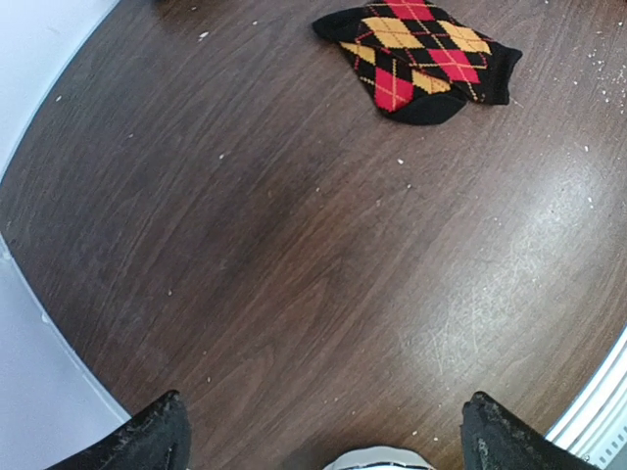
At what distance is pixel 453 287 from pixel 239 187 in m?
0.196

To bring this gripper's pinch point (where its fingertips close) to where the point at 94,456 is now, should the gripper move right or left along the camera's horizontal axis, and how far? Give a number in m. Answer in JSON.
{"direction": "left", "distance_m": 0.053}

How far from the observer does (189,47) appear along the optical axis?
27.9 cm

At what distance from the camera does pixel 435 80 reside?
0.249 m

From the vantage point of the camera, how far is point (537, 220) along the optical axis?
0.247 m

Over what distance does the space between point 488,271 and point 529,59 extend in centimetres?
21.7

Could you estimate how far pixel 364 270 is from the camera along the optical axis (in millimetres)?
260

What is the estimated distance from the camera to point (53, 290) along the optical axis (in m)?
0.291

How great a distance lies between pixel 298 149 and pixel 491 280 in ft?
0.640

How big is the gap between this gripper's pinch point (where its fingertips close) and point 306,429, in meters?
0.204

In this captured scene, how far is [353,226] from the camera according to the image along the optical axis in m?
0.261

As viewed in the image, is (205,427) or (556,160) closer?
(556,160)

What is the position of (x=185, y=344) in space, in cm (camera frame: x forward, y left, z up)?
(27.4, 12.4, -9.0)

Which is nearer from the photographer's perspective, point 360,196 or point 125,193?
point 360,196

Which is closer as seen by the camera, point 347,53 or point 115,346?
point 347,53

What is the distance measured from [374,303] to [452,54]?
22.9 centimetres

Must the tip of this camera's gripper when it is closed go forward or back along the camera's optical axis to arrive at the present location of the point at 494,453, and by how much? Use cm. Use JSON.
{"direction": "back", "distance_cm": 2.2}

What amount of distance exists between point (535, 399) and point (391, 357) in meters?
0.154

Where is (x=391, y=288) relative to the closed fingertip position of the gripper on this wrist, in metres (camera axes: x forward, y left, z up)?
(0.165, -0.054, 0.018)

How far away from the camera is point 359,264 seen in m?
0.261

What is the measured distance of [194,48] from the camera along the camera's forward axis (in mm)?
278

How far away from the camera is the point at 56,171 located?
0.294m

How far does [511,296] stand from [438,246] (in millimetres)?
81

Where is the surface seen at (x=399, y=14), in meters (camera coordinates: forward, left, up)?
(0.244, -0.070, 0.209)

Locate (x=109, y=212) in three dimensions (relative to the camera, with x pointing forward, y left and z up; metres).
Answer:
(0.284, 0.214, 0.032)
